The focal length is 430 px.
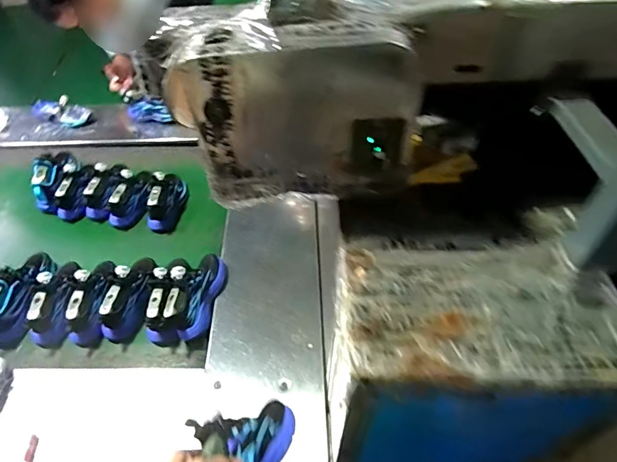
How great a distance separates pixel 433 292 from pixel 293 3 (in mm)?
354

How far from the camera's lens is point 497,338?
47.2cm

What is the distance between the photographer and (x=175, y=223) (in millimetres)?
1188

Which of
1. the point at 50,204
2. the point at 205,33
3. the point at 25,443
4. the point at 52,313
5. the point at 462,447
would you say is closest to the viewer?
the point at 205,33

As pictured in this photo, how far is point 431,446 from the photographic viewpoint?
62.6 cm

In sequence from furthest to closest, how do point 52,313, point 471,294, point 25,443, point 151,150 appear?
point 151,150
point 52,313
point 25,443
point 471,294

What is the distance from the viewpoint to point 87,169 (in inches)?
46.53

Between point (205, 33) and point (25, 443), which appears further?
point (25, 443)

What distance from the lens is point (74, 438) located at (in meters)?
0.779

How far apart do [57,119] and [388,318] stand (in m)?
1.425

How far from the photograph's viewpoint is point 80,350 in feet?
3.038

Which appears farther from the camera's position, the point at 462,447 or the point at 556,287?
the point at 462,447

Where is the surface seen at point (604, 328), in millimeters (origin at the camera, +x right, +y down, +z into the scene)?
(310, 103, 477)

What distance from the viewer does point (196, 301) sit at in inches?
36.43

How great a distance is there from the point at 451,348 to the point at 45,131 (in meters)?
1.502

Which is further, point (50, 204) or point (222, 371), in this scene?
point (50, 204)

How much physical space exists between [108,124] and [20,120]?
1.125ft

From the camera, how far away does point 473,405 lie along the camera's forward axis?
1.663 feet

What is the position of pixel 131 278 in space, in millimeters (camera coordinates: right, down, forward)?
(-401, 108, 950)

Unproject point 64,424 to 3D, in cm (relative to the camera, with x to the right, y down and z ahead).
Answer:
(-46.0, 36.6, 78.4)

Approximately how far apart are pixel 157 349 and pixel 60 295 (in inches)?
9.88

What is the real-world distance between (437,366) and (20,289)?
0.921m

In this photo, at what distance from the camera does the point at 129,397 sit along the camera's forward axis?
32.63 inches
